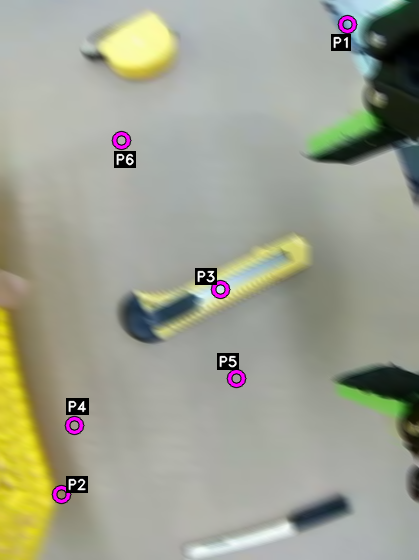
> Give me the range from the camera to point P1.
463 mm
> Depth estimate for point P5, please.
276 mm
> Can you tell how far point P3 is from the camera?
276 mm
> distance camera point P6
292 mm
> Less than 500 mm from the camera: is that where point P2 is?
yes
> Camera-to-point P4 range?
266 mm
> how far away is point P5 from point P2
171 mm
